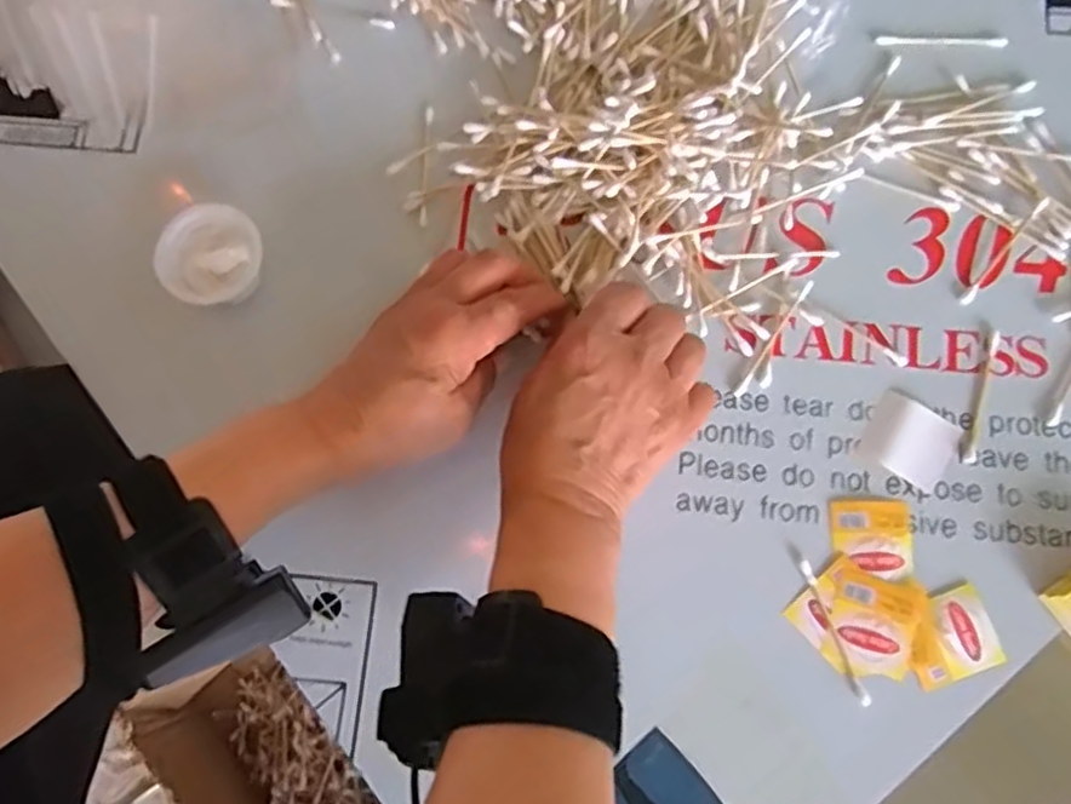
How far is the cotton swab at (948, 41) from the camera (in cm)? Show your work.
Edge pixels: (873, 40), (1008, 43)
True size ~ 7.8 cm
Size in the image = sqrt((1008 - 873)**2 + (43 - 40)**2) = 135 px
Focal length ~ 780 px
Depth = focal length * true size / size in the image = 780 * 7.8 / 135 = 45.1 cm
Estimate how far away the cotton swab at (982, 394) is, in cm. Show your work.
Edge pixels: (993, 327), (966, 464)
True size ~ 7.2 cm
Size in the image = sqrt((993 - 966)**2 + (464 - 327)**2) = 140 px
Depth = focal length * true size / size in the image = 780 * 7.2 / 140 = 40.1 cm
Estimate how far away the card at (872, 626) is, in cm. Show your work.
Edge pixels: (858, 566), (859, 676)
True size ~ 5.4 cm
Size in the image = sqrt((859 - 858)**2 + (676 - 566)**2) = 110 px
Depth = focal length * true size / size in the image = 780 * 5.4 / 110 = 38.3 cm
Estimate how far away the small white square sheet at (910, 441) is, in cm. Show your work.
Edge pixels: (872, 409), (956, 459)
True size ~ 5.0 cm
Size in the image = sqrt((956 - 872)**2 + (459 - 409)**2) = 98 px
Depth = focal length * true size / size in the image = 780 * 5.0 / 98 = 39.8 cm
